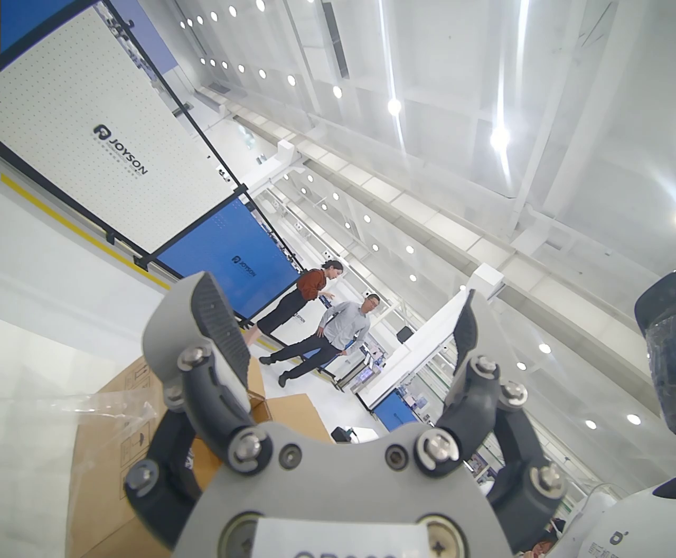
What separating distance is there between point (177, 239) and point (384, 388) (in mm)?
6580

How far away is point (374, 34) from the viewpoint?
606.0 centimetres

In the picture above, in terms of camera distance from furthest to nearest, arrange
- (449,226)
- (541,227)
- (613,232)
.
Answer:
(449,226), (541,227), (613,232)

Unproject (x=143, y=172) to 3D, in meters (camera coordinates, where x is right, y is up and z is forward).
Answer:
(-1.520, 0.808, 1.836)

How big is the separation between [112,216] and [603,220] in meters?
8.332

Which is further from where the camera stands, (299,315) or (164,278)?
(299,315)

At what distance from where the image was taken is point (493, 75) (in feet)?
17.249

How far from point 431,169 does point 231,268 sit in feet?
23.298

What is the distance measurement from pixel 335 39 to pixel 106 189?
8.206 m

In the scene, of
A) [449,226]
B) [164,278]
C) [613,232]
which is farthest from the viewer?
[449,226]

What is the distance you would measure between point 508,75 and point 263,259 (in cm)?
640.1

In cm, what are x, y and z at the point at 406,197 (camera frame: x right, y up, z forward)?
(216.9, 281.4, 867.5)

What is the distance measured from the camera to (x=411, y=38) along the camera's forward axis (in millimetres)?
5721

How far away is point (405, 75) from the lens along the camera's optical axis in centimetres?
646.6

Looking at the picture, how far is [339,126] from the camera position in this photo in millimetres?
8809

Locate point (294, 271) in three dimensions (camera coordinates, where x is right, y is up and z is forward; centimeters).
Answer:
(-66.6, 10.6, 342.6)

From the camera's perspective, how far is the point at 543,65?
4486 millimetres

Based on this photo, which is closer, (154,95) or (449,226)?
(154,95)

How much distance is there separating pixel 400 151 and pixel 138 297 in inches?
319.84

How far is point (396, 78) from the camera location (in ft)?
21.869

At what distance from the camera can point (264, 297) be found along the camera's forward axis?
11.087ft

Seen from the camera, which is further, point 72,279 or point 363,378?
point 363,378

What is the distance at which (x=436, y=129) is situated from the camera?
279.21 inches
